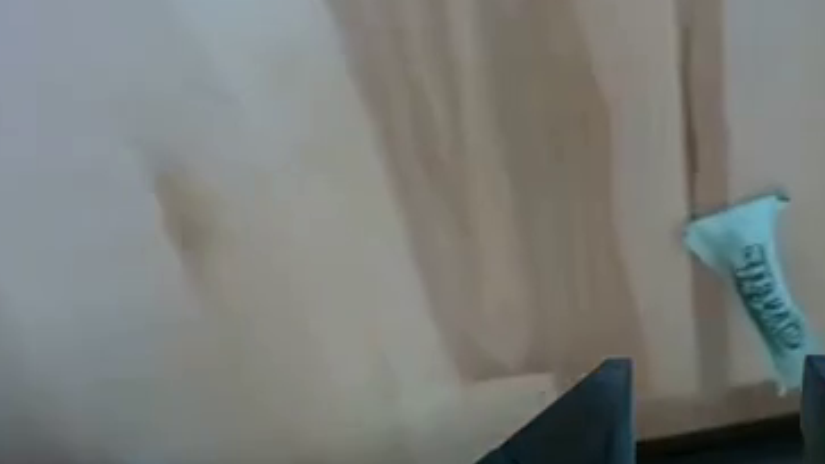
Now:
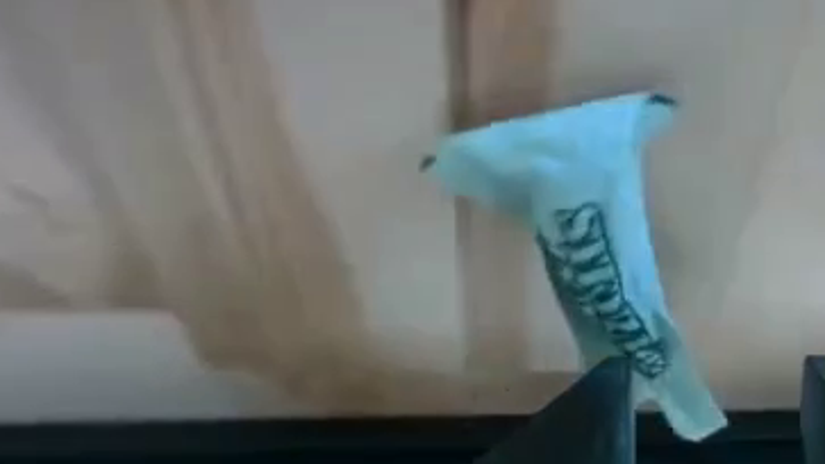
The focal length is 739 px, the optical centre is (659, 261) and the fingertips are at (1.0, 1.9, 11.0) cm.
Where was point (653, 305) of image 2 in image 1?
[794, 305]
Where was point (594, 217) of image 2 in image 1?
[758, 250]
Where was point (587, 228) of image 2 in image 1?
[756, 256]
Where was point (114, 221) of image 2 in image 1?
[535, 313]
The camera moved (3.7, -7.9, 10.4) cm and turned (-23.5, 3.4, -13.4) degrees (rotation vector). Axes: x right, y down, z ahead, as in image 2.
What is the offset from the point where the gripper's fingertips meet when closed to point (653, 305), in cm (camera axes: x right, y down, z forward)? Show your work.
Same point in image 1: (794, 305)
Lens distortion: small
With the camera's turn undone = (794, 305) rotated by (23.5, -3.4, 13.4) degrees = (777, 22)
Disparity in y = 22 - 305 = -283 px
Pixels from centre = 22 - 261 = -239 px
Depth = (focal length * move down - pixels from centre * move ahead) / disparity = (739 * (-7.9) - (-239) * 10.4) / (-283) = (-5838.1 - (-2485.6)) / (-283) = -3352.5 / (-283) = 11.8 cm
Right of the camera = (x - centre x) * depth / focal length = (653 - 659) * 11.8 / 739 = -0.1 cm
Down from the camera = (y - centre y) * depth / focal length = (305 - 261) * 11.8 / 739 = 0.7 cm
From the fingertips = (right, down, depth) - fingertips = (-0.1, 0.7, 11.8) - (1.0, 1.9, 11.0) = (-1.1, -1.2, 0.8) cm
Between the fingers? maybe
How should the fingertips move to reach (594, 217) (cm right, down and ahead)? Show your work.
Same point in image 1: (758, 250)
Lens distortion: small
With the camera's turn undone = (758, 250) rotated by (23.5, -3.4, 13.4) degrees = (758, -48)
Disparity in y = -48 - 217 = -265 px
Pixels from centre = -48 - 261 = -309 px
Depth = (focal length * move down - pixels from centre * move ahead) / disparity = (739 * (-7.9) - (-309) * 10.4) / (-265) = (-5838.1 - (-3213.6)) / (-265) = -2624.5 / (-265) = 9.9 cm
Right of the camera = (x - centre x) * depth / focal length = (594 - 659) * 9.9 / 739 = -0.9 cm
Down from the camera = (y - centre y) * depth / focal length = (217 - 261) * 9.9 / 739 = -0.6 cm
From the fingertips = (right, down, depth) - fingertips = (-0.9, -0.6, 9.9) - (1.0, 1.9, 11.0) = (-1.9, -2.5, -1.1) cm
Between the fingers? no
